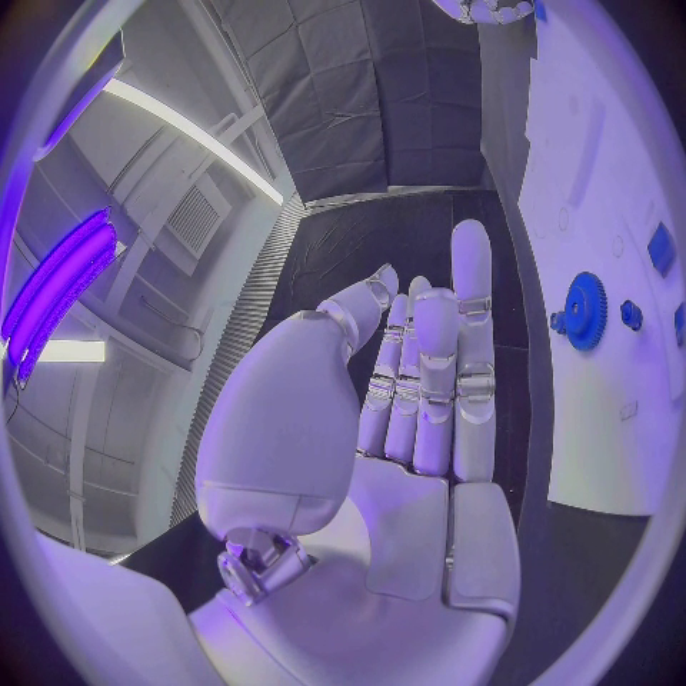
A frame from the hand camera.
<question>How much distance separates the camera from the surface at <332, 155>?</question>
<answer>40.0 in.</answer>
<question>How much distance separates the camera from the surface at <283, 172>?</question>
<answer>85.8 in.</answer>
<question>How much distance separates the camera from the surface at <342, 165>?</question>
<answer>41.6 in.</answer>
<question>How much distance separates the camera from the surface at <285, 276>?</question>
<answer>47.2 in.</answer>
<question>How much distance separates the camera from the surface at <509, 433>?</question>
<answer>20.1 in.</answer>
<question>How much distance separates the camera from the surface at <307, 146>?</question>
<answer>39.4 in.</answer>
